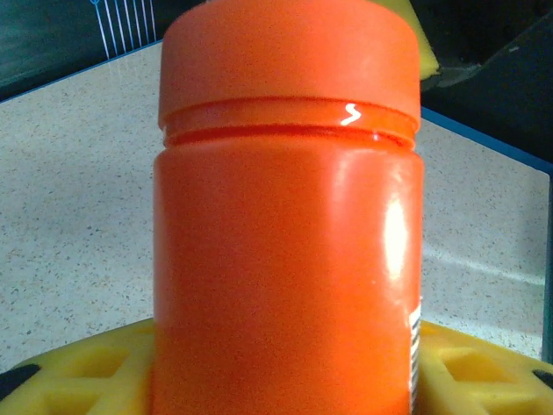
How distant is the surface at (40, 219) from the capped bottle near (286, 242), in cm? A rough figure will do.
About 39 centimetres
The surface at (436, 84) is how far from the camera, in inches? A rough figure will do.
About 7 inches
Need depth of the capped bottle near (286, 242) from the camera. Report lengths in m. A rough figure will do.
About 0.05 metres
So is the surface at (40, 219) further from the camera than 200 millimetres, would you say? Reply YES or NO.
YES
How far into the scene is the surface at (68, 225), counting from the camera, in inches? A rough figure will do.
About 14 inches
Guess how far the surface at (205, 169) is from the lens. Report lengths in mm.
About 52 millimetres
